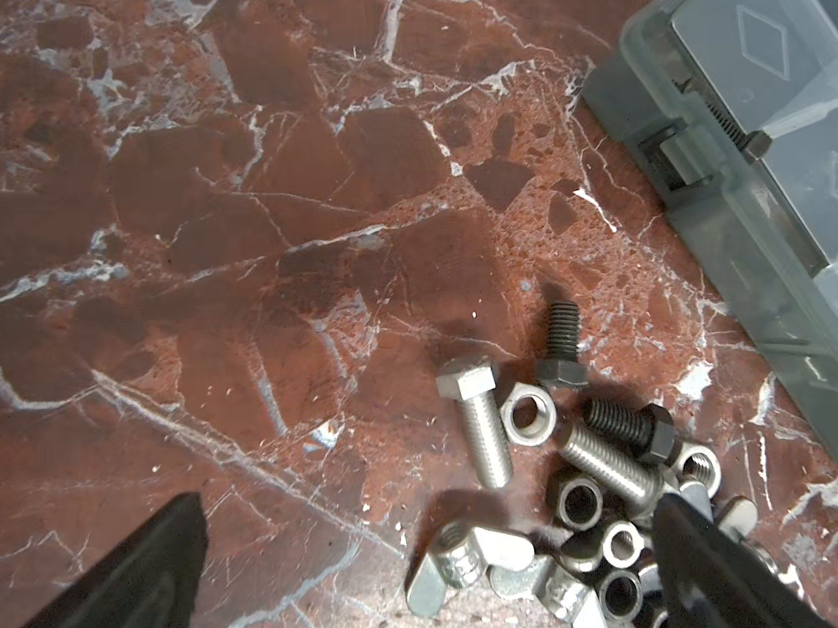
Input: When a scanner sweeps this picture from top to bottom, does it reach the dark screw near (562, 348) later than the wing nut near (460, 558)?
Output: No
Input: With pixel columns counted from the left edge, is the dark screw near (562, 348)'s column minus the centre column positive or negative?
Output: Positive
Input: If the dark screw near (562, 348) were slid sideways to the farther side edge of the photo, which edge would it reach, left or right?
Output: Left
